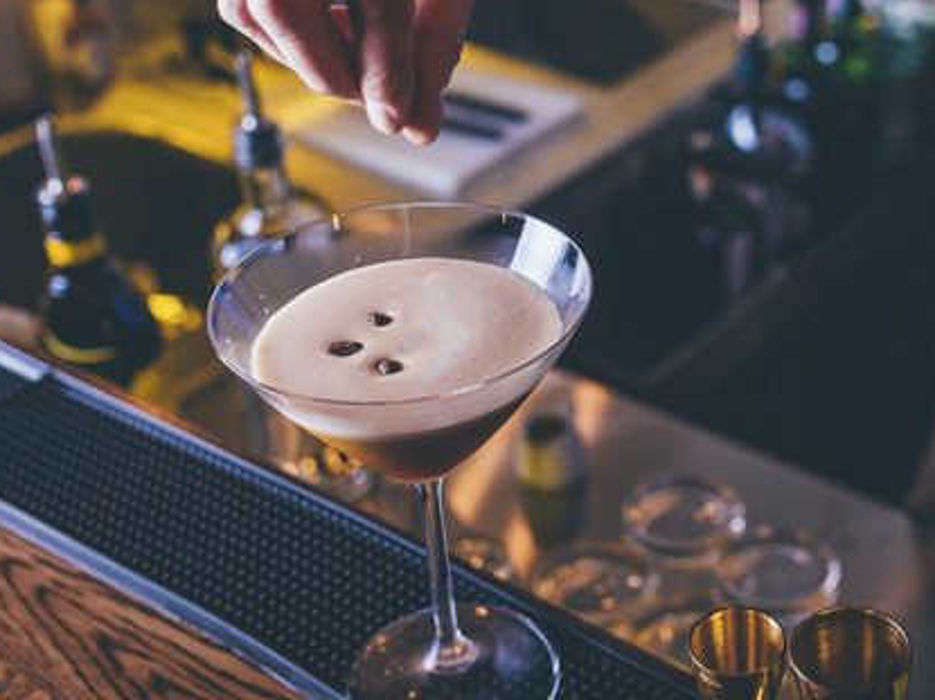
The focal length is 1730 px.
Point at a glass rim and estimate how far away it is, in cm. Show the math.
Pixel: (381, 210)
Edges: (206, 322), (593, 282)
Size in pixels = √((593 - 206)² + (322 - 282)²) = 389 px
Actual size ≈ 12.6 cm
Depth = focal length · actual size / size in pixels = 1730 · 12.6 / 389 = 56.0 cm
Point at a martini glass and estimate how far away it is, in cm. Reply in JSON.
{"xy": [417, 446], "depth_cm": 52.7}
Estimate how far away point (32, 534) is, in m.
0.602
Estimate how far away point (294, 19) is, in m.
0.529
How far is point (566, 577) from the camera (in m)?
0.765
